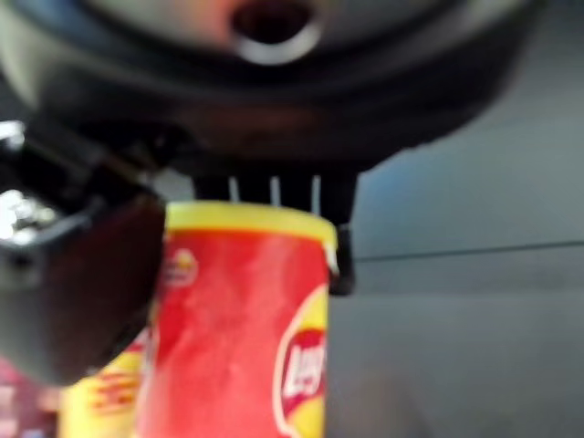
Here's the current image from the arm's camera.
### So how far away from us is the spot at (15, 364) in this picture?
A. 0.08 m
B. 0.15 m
A.

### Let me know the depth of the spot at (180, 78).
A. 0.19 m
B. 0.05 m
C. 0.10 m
B.

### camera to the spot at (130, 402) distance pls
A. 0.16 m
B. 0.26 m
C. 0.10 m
A.

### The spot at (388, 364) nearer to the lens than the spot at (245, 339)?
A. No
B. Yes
A.

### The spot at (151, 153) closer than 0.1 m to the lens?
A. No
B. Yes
B.

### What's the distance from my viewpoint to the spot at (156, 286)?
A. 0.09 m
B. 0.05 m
A.

